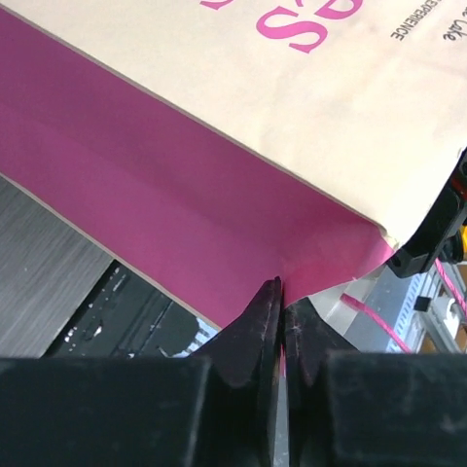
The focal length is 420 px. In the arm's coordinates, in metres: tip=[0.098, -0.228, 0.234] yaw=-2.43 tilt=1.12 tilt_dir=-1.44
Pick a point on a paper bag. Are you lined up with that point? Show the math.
Paper bag: pixel (237, 131)
Where the gripper would land if it went straight down: (46, 256)
Gap right in the image ≈ -0.038 m (measured in the arm's xy plane; from this camera angle, the point appears right of the landing spot)
Gap up in the image ≈ 0.045 m
Image right, in the arm's axes = (cos(yaw), sin(yaw)) = (cos(-2.43), sin(-2.43)) = (-0.757, -0.653)
Image up, in the arm's axes = (-sin(yaw), cos(yaw)) = (0.653, -0.757)
Move = gap right * image right + gap up * image up = -0.038 * (-0.757, -0.653) + 0.045 * (0.653, -0.757) = (0.058, -0.009) m
New position = tip + move = (0.098, -0.228) + (0.058, -0.009) = (0.156, -0.237) m
Distance to move = sqrt(0.058^2 + (-0.009)^2) = 0.059 m
Lined up (within 0.02 m)? 0.059 >= 0.02, so no
